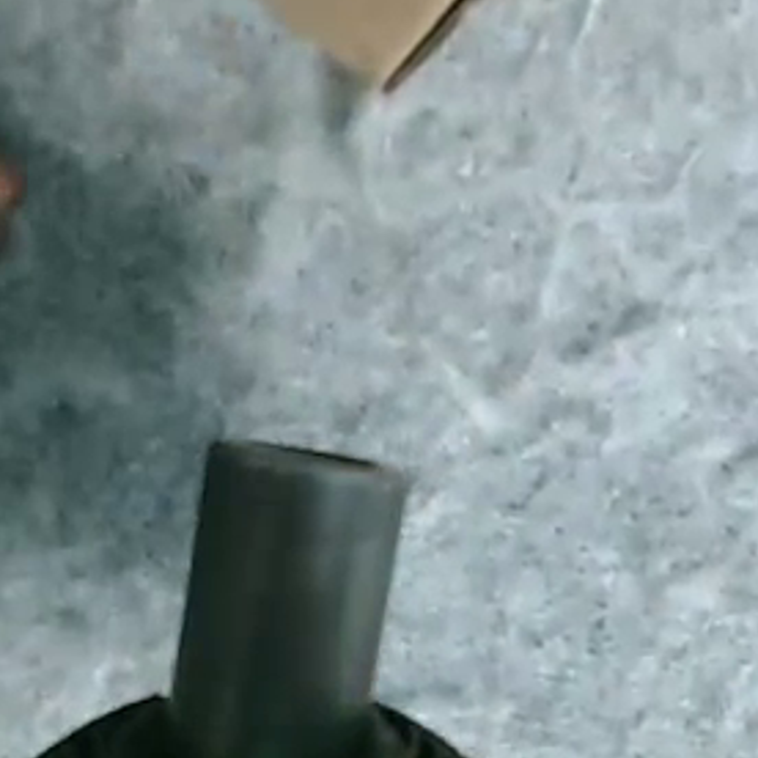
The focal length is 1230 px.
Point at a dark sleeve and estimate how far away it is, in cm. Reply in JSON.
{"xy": [286, 602], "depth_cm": 11.2}
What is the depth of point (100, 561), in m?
0.16
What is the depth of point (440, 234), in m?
0.17
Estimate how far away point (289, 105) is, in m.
0.17
